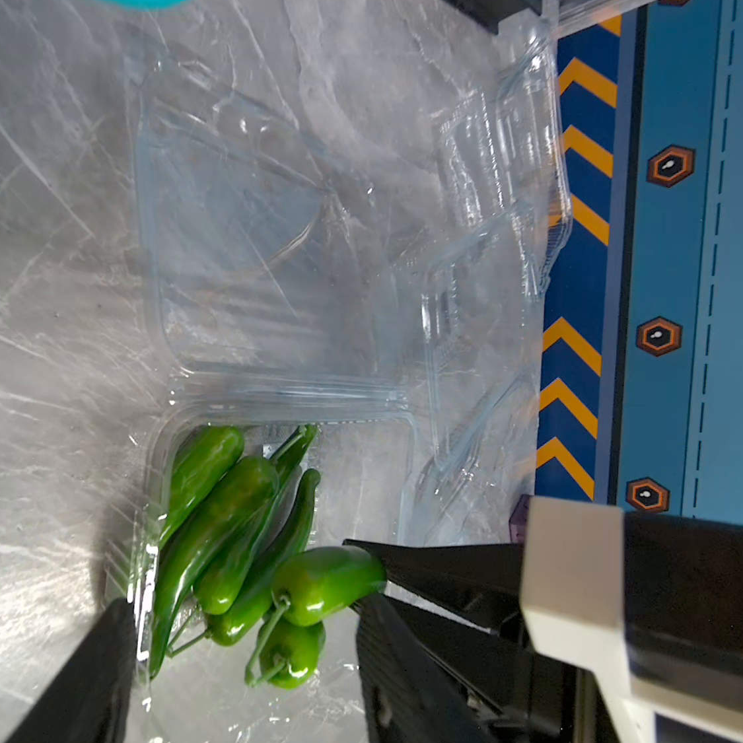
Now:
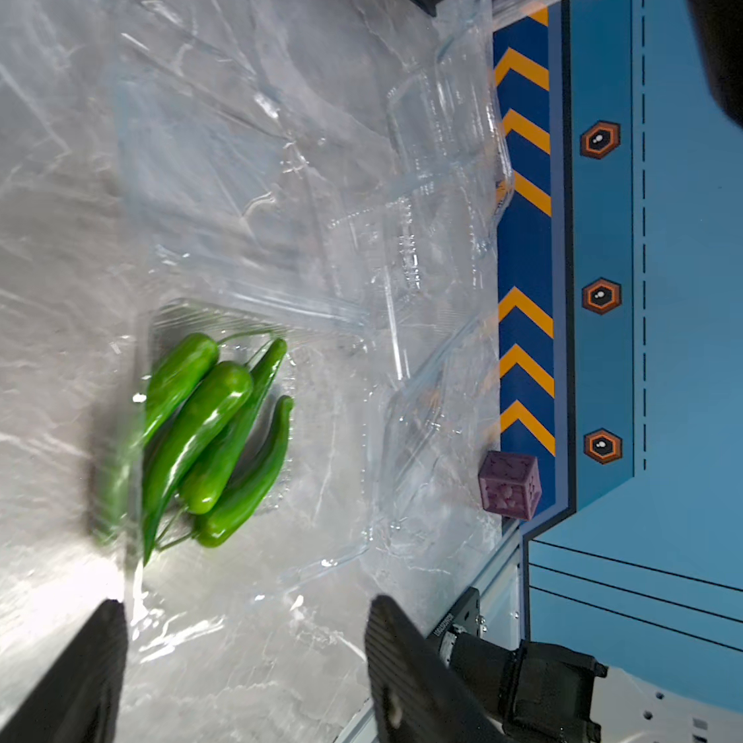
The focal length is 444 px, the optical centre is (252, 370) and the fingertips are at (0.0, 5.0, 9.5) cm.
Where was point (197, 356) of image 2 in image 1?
[220, 451]
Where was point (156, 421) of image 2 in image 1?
[173, 522]
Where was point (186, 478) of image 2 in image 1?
[202, 576]
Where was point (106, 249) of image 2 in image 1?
[127, 334]
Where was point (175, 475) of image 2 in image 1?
[190, 573]
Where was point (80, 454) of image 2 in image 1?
[91, 556]
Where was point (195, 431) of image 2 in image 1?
[213, 530]
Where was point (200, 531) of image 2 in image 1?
[215, 631]
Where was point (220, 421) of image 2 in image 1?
[240, 517]
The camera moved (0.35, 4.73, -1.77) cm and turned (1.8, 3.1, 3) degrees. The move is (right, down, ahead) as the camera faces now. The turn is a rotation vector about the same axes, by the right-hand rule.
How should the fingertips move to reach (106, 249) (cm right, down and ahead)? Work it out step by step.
In image 1: (127, 334)
Lens distortion: small
Without the rotation = (127, 334) rotated by (-1.8, -3.1, -3) degrees = (100, 355)
Shift in y = 355 - 249 = 106 px
Pixels from centre = 355 - 370 = -15 px
Depth = (focal length * move down - pixels from centre * move ahead) / shift = (444 * 4.73 - (-15) * (-1.77)) / 106 = (2100.12 - 26.55) / 106 = 2073.57 / 106 = 19.6 cm
Right of the camera: about -6.4 cm
Down from the camera: about -5.0 cm
Offset = (right, down, depth) - fingertips = (-6.4, -5.0, 19.6) - (0.0, 5.0, 9.5) = (-6.4, -10.0, 10.1) cm
Between the fingers? no
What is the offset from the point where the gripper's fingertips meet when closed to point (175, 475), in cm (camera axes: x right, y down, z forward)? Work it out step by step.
In image 1: (190, 573)
Lens distortion: small
Without the rotation = (190, 573) rotated by (-1.8, -3.1, -3) degrees = (176, 596)
Shift in y = 596 - 475 = 121 px
Pixels from centre = 596 - 370 = 226 px
Depth = (focal length * move down - pixels from centre * move ahead) / shift = (444 * 4.73 - 226 * (-1.77)) / 121 = (2100.12 - (-400.02)) / 121 = 2500.14 / 121 = 20.7 cm
Right of the camera: about -3.6 cm
Down from the camera: about 4.6 cm
Offset = (right, down, depth) - fingertips = (-3.6, 4.6, 20.7) - (0.0, 5.0, 9.5) = (-3.6, -0.4, 11.2) cm
Between the fingers? no
